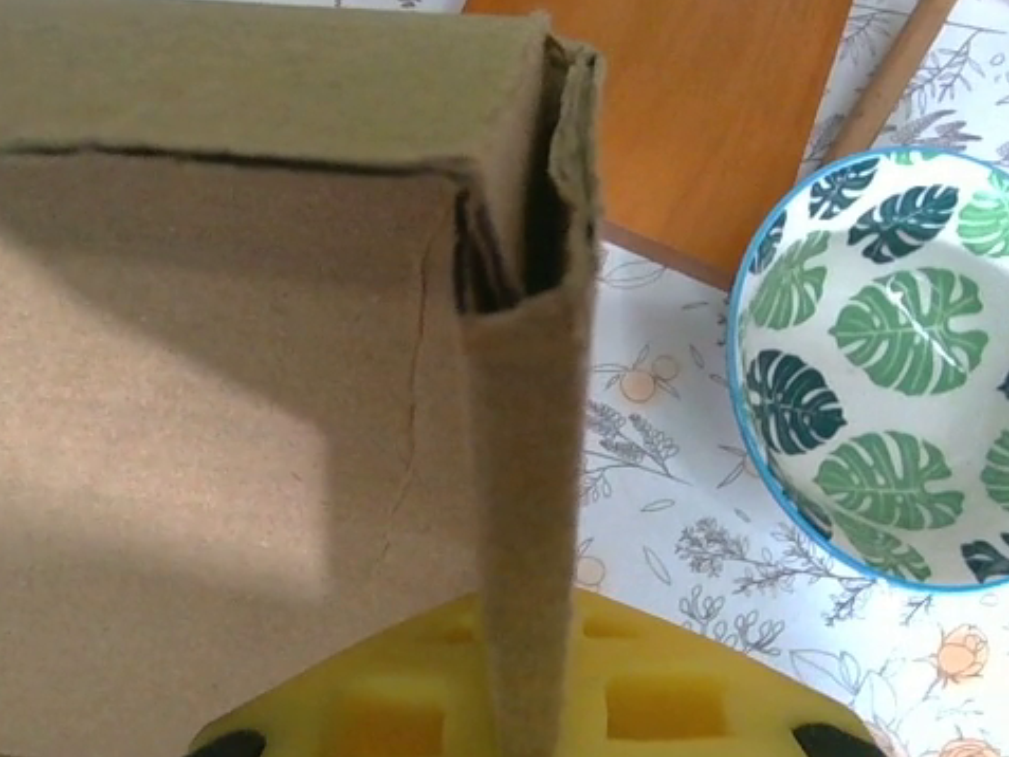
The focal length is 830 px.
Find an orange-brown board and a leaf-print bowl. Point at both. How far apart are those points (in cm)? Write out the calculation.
Orange-brown board: at (718, 62), depth ≈ 27.0 cm
Leaf-print bowl: at (929, 368), depth ≈ 27.0 cm
Gap across the image ≈ 12.2 cm
Depth gap = 27.0 - 27.0 = 0.0 cm
Straight-line distance = √(gap across the image² + depth gap²) = √(12.2² + 0.0²) = 12.2 cm
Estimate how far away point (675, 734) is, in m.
0.07
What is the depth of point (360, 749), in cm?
7.0
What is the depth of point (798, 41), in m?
0.28
